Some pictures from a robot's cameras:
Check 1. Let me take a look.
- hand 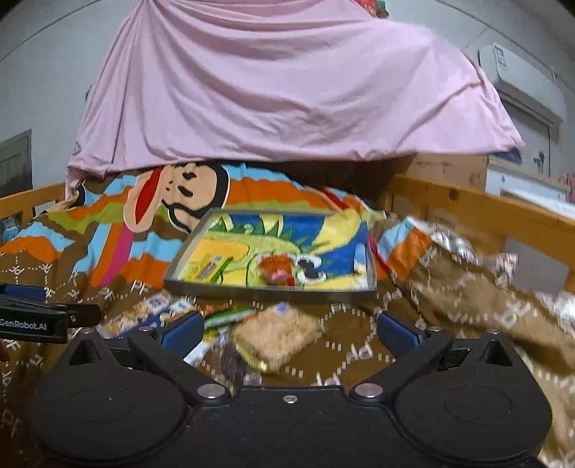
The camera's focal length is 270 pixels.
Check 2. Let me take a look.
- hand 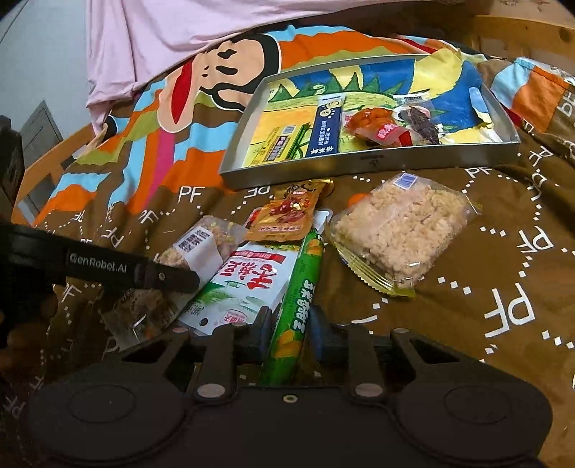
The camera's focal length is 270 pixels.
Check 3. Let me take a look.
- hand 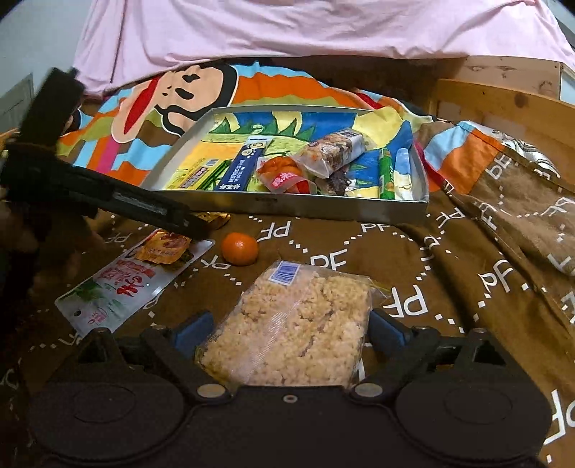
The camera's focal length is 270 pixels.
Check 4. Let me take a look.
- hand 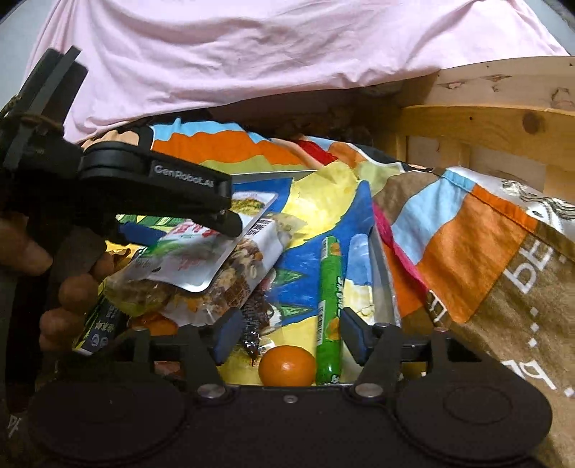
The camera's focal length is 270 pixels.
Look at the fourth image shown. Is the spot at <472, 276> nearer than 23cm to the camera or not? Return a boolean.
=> True
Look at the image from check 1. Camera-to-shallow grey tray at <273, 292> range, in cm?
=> 40.7cm.
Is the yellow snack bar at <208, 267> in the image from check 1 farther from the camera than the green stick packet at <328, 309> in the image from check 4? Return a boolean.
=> True
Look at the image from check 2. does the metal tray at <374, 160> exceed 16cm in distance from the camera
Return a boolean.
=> True
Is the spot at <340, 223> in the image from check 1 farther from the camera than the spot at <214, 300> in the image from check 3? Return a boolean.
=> True
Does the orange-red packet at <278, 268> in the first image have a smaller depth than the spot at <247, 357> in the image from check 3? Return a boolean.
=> False
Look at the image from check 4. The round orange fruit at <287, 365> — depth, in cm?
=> 13.9cm.
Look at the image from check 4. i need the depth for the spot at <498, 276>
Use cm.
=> 13.1cm.
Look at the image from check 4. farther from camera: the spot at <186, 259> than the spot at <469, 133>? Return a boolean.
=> False
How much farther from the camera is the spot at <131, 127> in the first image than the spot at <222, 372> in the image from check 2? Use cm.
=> 73.3cm.
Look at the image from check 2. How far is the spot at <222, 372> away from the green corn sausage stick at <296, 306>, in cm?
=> 7.6cm.
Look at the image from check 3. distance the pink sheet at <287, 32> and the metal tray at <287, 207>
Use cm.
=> 50.0cm.
